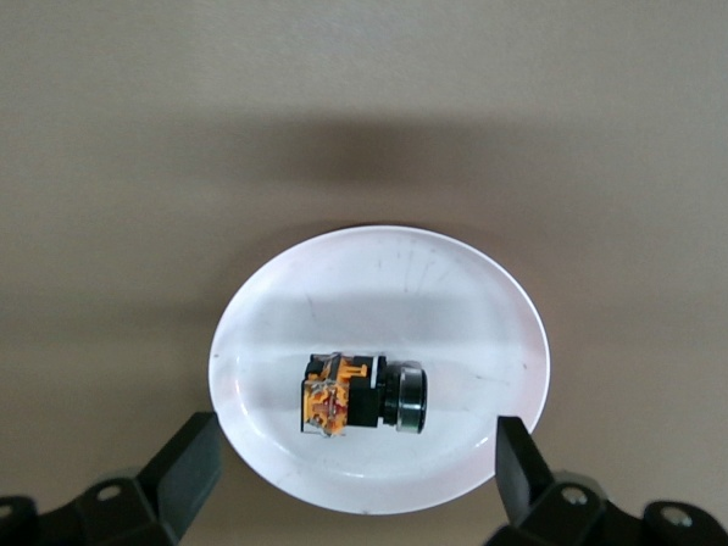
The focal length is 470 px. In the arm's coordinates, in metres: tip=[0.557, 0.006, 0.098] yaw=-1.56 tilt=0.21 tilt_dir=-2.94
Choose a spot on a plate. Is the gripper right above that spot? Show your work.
Plate: pixel (399, 293)
Going straight down, the gripper lands at: (363, 306)
Offset right in the picture ≈ 0.019 m
Offset up in the picture ≈ 0.008 m
Picture right, in the arm's axes = (cos(yaw), sin(yaw)) = (cos(-1.56), sin(-1.56)) = (0.011, -1.000)
Picture up, in the arm's axes = (-sin(yaw), cos(yaw)) = (1.000, 0.011)
Move = offset right × picture right + offset up × picture up = 0.019 × (0.011, -1.000) + 0.008 × (1.000, 0.011) = (0.008, -0.019) m
New position = tip + move = (0.557, 0.006) + (0.008, -0.019) = (0.565, -0.013) m
Distance to move = √(0.008² + (-0.019)²) = 0.021 m
Lined up (within 0.02 m)? 0.021 ≥ 0.02, so no
